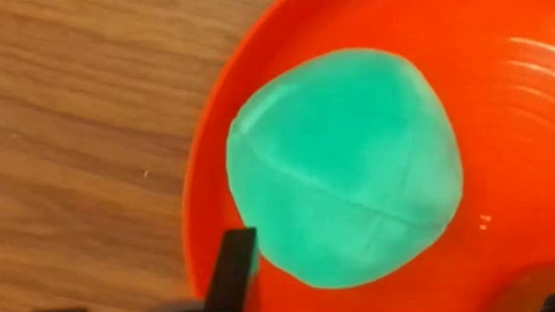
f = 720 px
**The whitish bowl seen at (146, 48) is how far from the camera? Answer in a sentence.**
I can't find the whitish bowl in this picture.

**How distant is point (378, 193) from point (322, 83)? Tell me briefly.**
Somewhere around 0.032 m.

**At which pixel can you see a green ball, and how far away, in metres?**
(343, 163), 0.181 m

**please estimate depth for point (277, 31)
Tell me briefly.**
Roughly 0.222 m from the viewpoint.

